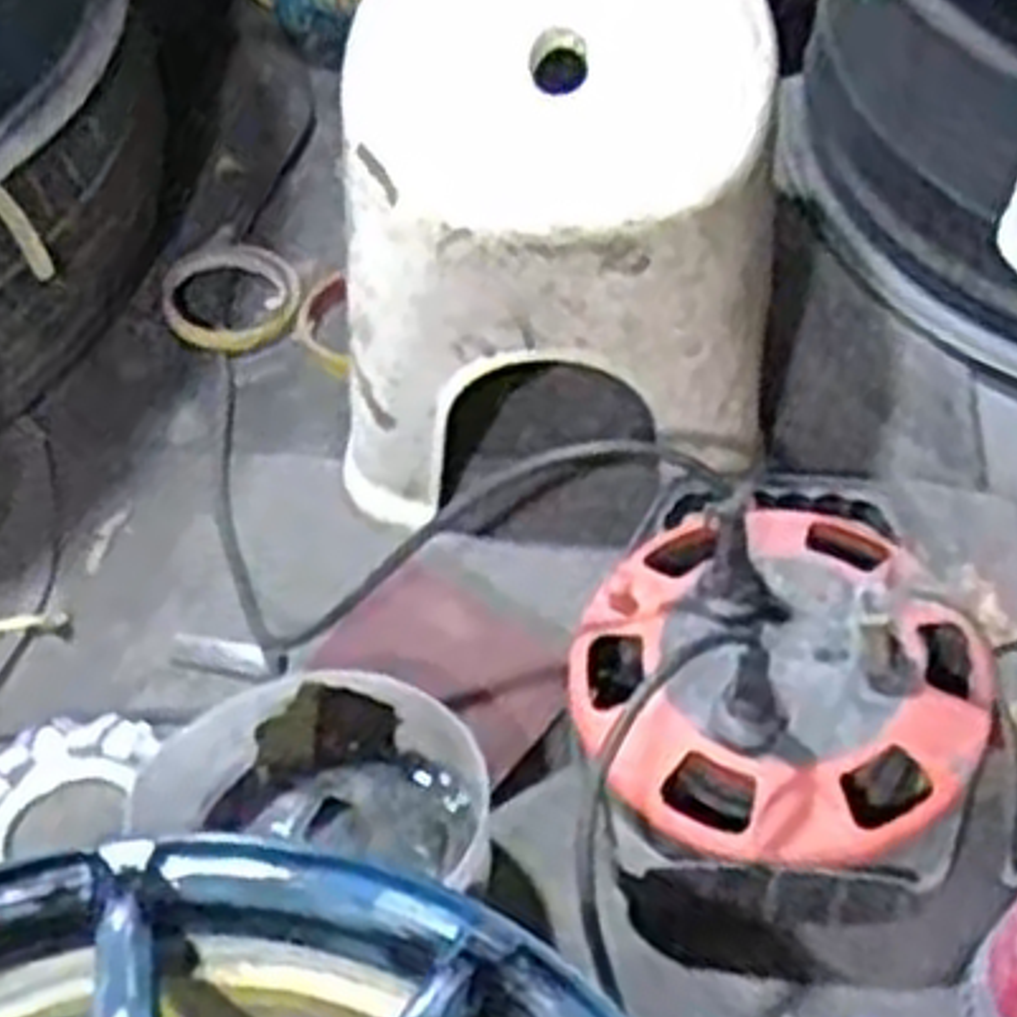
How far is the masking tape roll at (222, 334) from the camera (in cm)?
107.5
